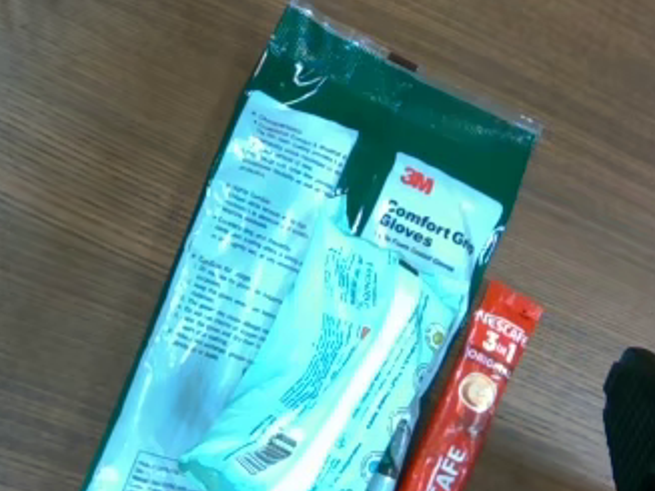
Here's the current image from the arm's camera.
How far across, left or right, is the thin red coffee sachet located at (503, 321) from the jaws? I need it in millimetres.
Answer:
111 millimetres to the right.
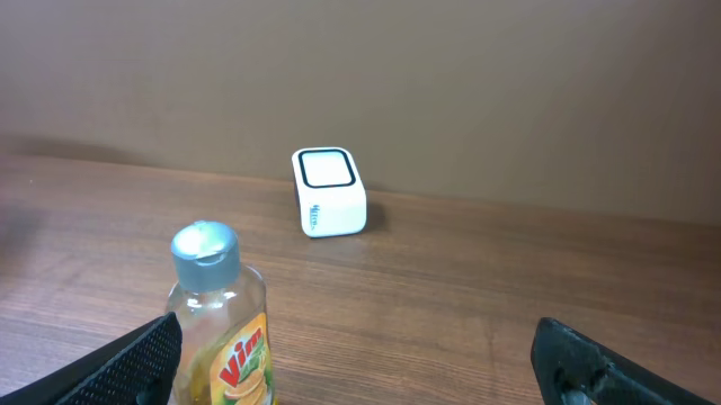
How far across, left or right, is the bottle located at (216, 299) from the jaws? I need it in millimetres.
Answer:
72 millimetres to the left.
